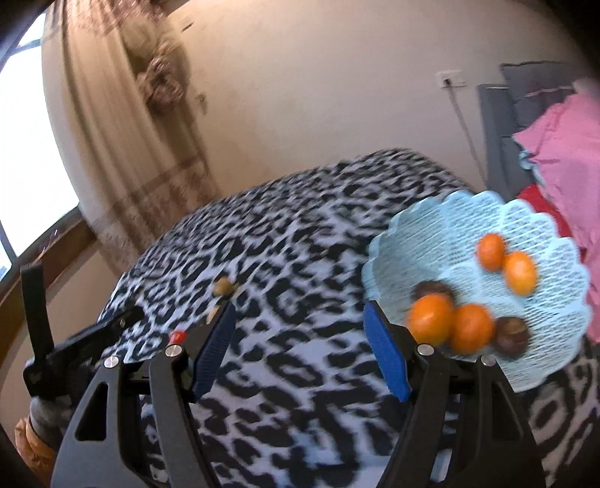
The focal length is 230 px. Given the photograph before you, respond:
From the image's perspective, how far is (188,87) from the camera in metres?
1.044

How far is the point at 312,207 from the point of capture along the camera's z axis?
0.417 meters

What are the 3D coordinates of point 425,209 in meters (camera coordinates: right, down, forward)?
(0.140, -0.040, 0.222)

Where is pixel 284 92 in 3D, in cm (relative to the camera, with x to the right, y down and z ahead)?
(-7.0, -81.9, 102.9)

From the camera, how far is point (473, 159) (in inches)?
39.11

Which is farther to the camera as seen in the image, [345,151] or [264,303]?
[345,151]

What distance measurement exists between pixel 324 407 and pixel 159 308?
318 millimetres

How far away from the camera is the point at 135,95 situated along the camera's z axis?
734mm

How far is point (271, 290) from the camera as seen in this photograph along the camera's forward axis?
0.284m

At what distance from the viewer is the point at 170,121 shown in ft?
3.539

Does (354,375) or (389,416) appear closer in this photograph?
(389,416)

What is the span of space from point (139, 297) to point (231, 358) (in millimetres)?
299

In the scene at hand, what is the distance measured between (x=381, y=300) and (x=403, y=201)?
227mm

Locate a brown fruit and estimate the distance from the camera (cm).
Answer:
[224,287], 29.7 cm

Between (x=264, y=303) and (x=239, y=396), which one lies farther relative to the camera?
(x=264, y=303)

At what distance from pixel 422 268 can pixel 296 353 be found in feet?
0.497

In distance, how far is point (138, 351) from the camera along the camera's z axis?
261 mm

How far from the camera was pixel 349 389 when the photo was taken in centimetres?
15.6

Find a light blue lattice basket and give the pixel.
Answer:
(555, 300)
